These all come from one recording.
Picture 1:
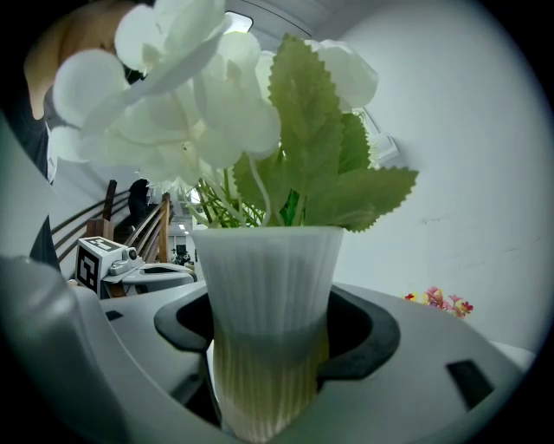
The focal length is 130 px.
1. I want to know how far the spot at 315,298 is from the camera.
2.8 inches
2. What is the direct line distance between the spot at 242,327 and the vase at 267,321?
0.7 inches
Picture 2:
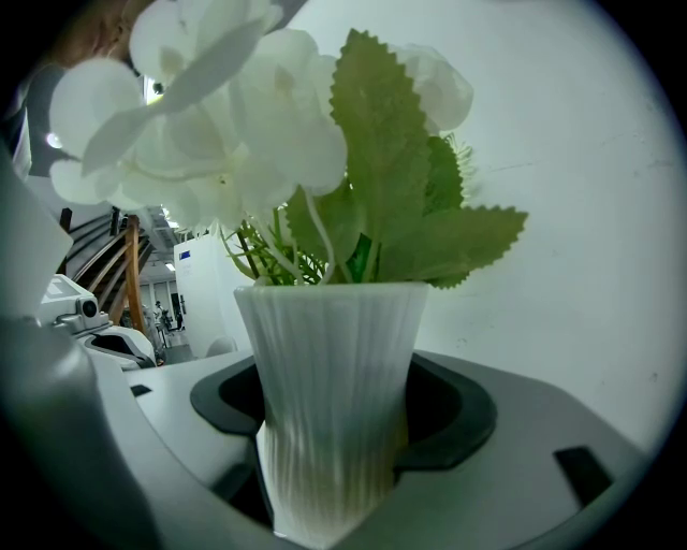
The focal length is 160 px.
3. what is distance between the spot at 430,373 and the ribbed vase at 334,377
2.0 inches
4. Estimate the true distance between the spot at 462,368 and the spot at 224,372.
5.1 inches
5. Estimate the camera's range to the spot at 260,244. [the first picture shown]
2.4 inches
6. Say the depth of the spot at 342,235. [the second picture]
3.3 inches
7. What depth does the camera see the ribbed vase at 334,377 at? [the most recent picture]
2.7 inches
